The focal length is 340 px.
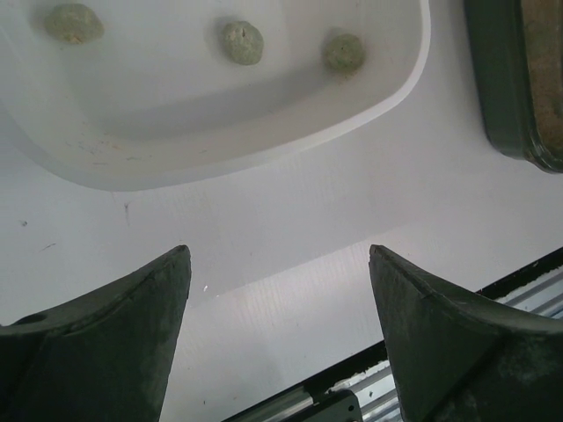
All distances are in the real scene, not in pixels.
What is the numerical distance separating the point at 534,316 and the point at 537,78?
313mm

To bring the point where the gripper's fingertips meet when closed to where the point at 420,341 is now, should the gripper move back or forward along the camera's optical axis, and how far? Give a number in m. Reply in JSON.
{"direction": "back", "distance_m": 0.055}

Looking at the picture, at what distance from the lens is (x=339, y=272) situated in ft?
1.08

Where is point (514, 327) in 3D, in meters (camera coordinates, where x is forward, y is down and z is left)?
(0.060, 0.021, -0.041)

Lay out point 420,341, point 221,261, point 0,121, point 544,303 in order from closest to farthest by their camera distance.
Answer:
point 420,341 → point 0,121 → point 221,261 → point 544,303

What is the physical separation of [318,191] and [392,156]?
87 millimetres

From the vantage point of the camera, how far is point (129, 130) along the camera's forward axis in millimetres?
249

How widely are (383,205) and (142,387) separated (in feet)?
0.92

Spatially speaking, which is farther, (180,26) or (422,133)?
(422,133)

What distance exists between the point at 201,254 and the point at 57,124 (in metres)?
0.14

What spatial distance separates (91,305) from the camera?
8.4cm

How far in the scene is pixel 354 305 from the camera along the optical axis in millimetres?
339

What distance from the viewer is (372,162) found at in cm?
32.7

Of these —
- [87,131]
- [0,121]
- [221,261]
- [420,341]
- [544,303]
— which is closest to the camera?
[420,341]

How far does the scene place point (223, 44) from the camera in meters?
0.26

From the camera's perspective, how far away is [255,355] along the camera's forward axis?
0.31 meters

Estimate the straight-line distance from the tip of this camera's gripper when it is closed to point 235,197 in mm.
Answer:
144

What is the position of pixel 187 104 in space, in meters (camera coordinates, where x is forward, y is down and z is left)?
(0.261, -0.082, 0.074)

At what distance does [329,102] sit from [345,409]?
298mm

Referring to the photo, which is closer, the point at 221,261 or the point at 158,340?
the point at 158,340

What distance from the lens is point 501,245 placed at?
405 mm

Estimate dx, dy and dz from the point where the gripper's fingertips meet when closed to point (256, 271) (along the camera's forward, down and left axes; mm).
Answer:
(149, 33, 22)

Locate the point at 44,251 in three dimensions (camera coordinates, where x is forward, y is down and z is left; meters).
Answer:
(0.240, 0.028, 0.170)

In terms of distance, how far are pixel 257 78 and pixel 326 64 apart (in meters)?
0.07

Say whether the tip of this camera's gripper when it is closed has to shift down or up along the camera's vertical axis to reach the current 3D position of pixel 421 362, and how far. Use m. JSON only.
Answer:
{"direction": "down", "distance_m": 0.023}

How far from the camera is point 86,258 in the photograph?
0.25 m
